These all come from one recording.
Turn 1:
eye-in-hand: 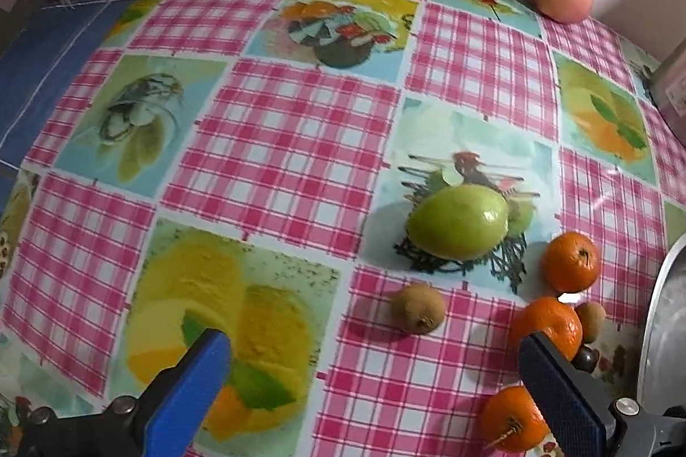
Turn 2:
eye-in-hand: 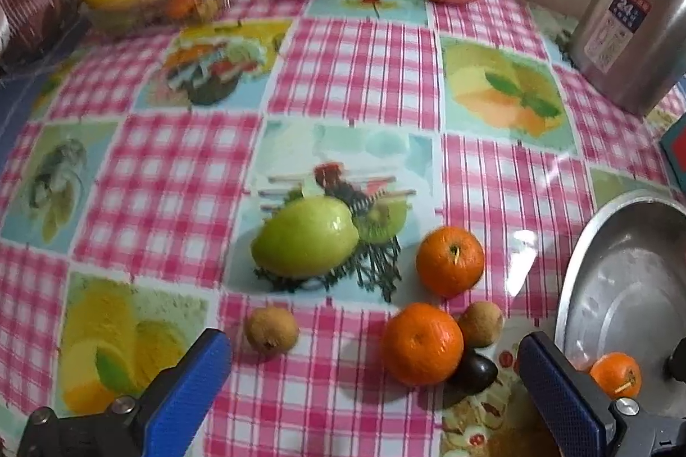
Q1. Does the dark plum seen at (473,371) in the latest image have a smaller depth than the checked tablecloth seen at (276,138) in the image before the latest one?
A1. yes

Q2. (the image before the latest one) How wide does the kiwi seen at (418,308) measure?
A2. 1.1 inches

